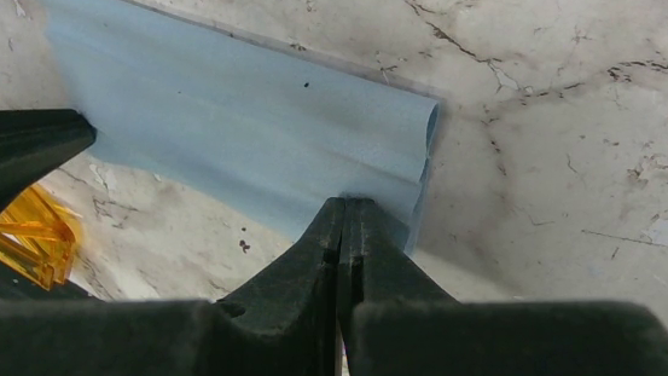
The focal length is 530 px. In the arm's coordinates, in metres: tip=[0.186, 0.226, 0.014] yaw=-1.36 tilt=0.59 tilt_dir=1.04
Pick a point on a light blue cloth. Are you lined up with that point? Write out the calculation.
Light blue cloth: pixel (282, 134)
Going straight down, the gripper lands at: (356, 201)
Offset right in the picture ≈ -0.022 m
Offset up in the picture ≈ 0.019 m
Picture right, in the arm's axes = (cos(yaw), sin(yaw)) = (cos(-1.36), sin(-1.36)) = (0.209, -0.978)
Picture up, in the arm's axes = (-sin(yaw), cos(yaw)) = (0.978, 0.209)
Move = offset right × picture right + offset up × picture up = -0.022 × (0.209, -0.978) + 0.019 × (0.978, 0.209) = (0.014, 0.025) m
Target = tip + move = (0.186, 0.226) + (0.014, 0.025) = (0.200, 0.251) m
Distance to move = √(0.014² + 0.025²) = 0.029 m
Lined up (within 0.02 m)? 0.029 ≥ 0.02, so no
